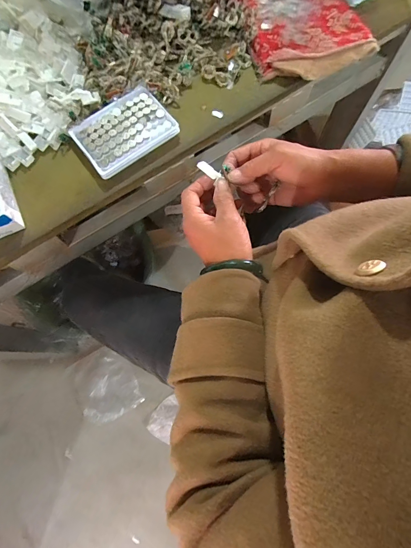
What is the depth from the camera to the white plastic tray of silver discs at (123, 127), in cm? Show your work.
Edge pixels: (85, 157), (163, 106)
Physical size across the view ≈ 13.2 cm
Size in the image = sqrt((163 - 85)^2 + (157 - 106)^2) = 93 px
Focal length ≈ 300 px
Depth = focal length * physical size / size in the image = 300 * 13.2 / 93 = 42.6 cm
